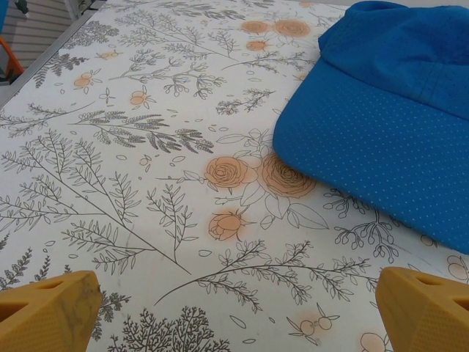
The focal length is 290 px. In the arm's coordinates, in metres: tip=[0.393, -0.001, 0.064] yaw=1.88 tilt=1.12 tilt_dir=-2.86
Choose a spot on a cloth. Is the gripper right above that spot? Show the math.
Cloth: pixel (143, 179)
Where the gripper would land: (233, 323)
Gap right in the image ~ -0.058 m
Gap up in the image ~ 0.087 m
Image right, in the arm's axes = (cos(yaw), sin(yaw)) = (cos(1.88), sin(1.88)) = (-0.304, 0.953)
Image up, in the arm's axes = (-sin(yaw), cos(yaw)) = (-0.953, -0.304)
Move = gap right * image right + gap up * image up = -0.058 * (-0.304, 0.953) + 0.087 * (-0.953, -0.304) = (-0.065, -0.082) m
Goal = tip + move = (0.393, -0.001) + (-0.065, -0.082) = (0.328, -0.083) m
Length of the move = sqrt((-0.065)**2 + (-0.082)**2) = 0.105 m
Lined up (within 0.02 m)? 0.105 >= 0.02, so no
